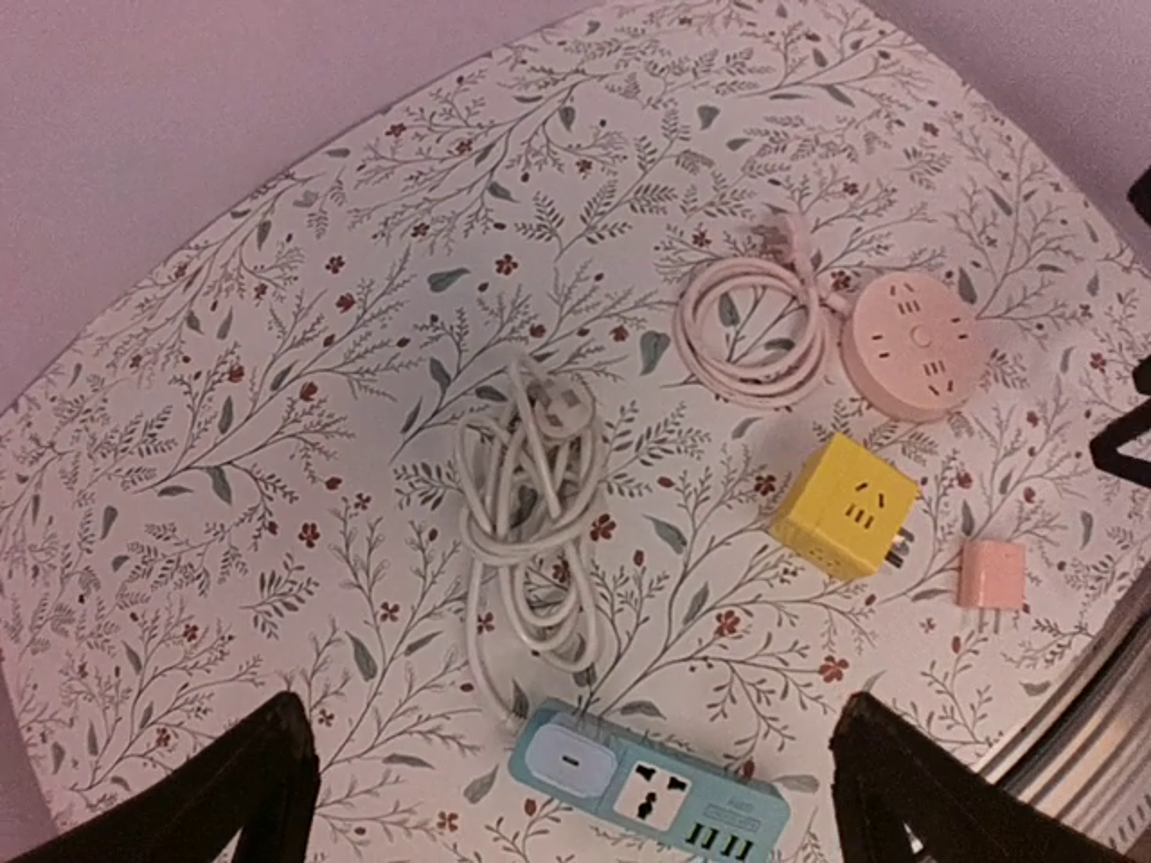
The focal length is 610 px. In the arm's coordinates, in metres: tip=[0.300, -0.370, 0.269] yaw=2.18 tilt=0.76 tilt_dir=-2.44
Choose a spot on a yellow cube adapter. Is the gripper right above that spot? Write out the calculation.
Yellow cube adapter: pixel (840, 516)
Spot straight below the gripper: (612, 655)
Offset right in the image ≈ 0.123 m
Offset up in the image ≈ 0.069 m
Image right, in the arm's axes = (cos(yaw), sin(yaw)) = (cos(2.18), sin(2.18)) = (-0.572, 0.820)
Image up, in the arm's axes = (-sin(yaw), cos(yaw)) = (-0.820, -0.572)
Move = offset right * image right + offset up * image up = 0.123 * (-0.572, 0.820) + 0.069 * (-0.820, -0.572) = (-0.127, 0.061) m
Target = tip + move = (0.300, -0.370) + (-0.127, 0.061) = (0.173, -0.309) m
Length of the move = sqrt((-0.127)^2 + 0.061^2) = 0.141 m
Lined up (within 0.02 m)? 0.141 >= 0.02, so no
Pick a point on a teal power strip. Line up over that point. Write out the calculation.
Teal power strip: pixel (630, 781)
Spot straight below the gripper: (612, 655)
Offset right in the image ≈ 0.010 m
Offset up in the image ≈ -0.071 m
Image right, in the arm's axes = (cos(yaw), sin(yaw)) = (cos(2.18), sin(2.18)) = (-0.572, 0.820)
Image up, in the arm's axes = (-sin(yaw), cos(yaw)) = (-0.820, -0.572)
Move = offset right * image right + offset up * image up = 0.010 * (-0.572, 0.820) + (-0.071) * (-0.820, -0.572) = (0.052, 0.049) m
Target = tip + move = (0.300, -0.370) + (0.052, 0.049) = (0.352, -0.321) m
Length of the move = sqrt(0.052^2 + 0.049^2) = 0.071 m
Already lined up (within 0.02 m)? 0.071 >= 0.02, so no
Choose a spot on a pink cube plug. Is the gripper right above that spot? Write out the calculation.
Pink cube plug: pixel (993, 565)
Spot straight below the gripper: (612, 655)
Offset right in the image ≈ 0.238 m
Offset up in the image ≈ 0.037 m
Image right, in the arm's axes = (cos(yaw), sin(yaw)) = (cos(2.18), sin(2.18)) = (-0.572, 0.820)
Image up, in the arm's axes = (-sin(yaw), cos(yaw)) = (-0.820, -0.572)
Move = offset right * image right + offset up * image up = 0.238 * (-0.572, 0.820) + 0.037 * (-0.820, -0.572) = (-0.166, 0.174) m
Target = tip + move = (0.300, -0.370) + (-0.166, 0.174) = (0.134, -0.196) m
Length of the move = sqrt((-0.166)^2 + 0.174^2) = 0.240 m
Lined up (within 0.02 m)? 0.240 >= 0.02, so no
